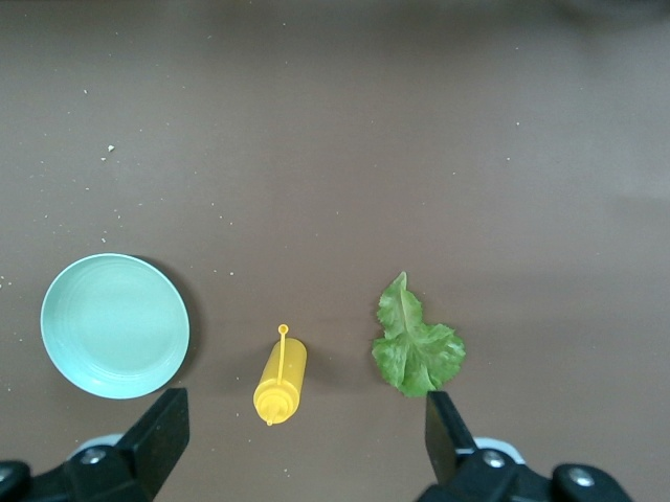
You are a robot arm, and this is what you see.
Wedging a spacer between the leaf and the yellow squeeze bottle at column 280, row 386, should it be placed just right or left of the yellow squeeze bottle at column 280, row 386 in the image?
right
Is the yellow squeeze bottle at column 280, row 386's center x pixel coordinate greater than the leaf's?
no
